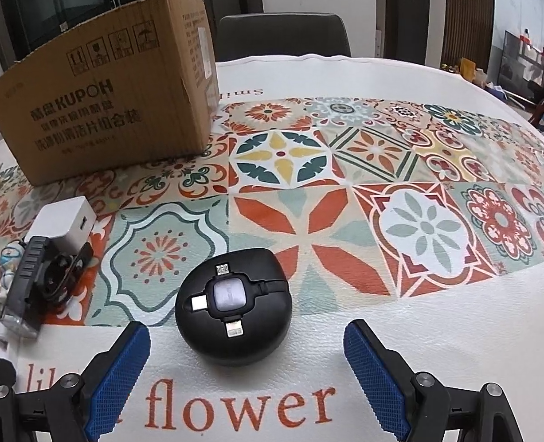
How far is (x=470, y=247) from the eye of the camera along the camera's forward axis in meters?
0.156

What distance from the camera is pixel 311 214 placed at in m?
0.180

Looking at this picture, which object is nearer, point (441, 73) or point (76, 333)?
point (76, 333)

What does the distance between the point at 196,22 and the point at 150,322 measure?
248 millimetres

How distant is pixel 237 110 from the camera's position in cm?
31.0

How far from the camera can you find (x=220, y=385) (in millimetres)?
106

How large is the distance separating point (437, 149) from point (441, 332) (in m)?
0.205

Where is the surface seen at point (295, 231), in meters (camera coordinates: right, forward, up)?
(0.015, 0.170, -0.006)

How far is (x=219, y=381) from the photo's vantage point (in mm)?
108

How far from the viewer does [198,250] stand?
0.531 ft

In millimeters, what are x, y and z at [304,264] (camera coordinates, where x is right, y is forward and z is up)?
(19, 152, -24)

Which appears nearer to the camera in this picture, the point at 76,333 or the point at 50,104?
the point at 76,333

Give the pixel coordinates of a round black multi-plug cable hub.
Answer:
(232, 312)

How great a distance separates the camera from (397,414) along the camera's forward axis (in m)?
0.059

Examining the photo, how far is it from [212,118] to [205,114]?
0.129 ft

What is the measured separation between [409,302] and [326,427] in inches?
3.11

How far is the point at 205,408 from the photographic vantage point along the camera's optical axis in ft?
0.322

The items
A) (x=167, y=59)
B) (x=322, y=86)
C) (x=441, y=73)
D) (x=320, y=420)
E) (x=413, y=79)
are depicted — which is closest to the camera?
(x=320, y=420)
